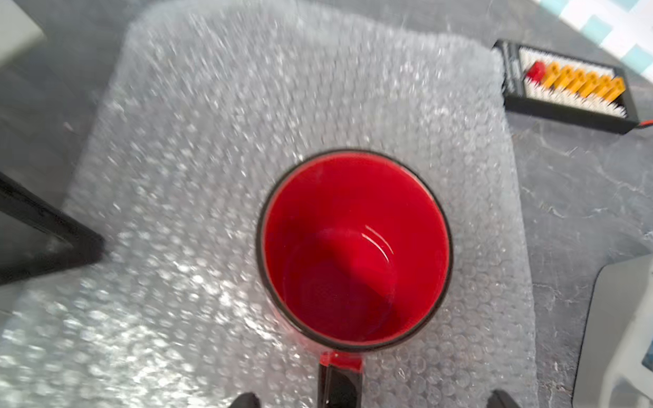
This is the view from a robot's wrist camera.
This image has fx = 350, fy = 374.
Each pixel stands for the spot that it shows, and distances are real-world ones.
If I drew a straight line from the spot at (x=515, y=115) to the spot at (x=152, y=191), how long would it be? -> The spot at (x=515, y=115) and the spot at (x=152, y=191) sit about 303 mm from each other.
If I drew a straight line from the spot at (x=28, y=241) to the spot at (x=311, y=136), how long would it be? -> The spot at (x=28, y=241) and the spot at (x=311, y=136) sit about 183 mm from each other.
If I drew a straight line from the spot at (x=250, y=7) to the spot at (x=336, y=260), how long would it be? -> The spot at (x=250, y=7) and the spot at (x=336, y=260) sit about 231 mm from each other.
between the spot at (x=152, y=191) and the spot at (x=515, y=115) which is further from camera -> Looking at the spot at (x=152, y=191) and the spot at (x=515, y=115), the one further back is the spot at (x=515, y=115).
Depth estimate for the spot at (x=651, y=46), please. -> Relative to the camera, the spot at (x=651, y=46) sits at a depth of 379 mm.
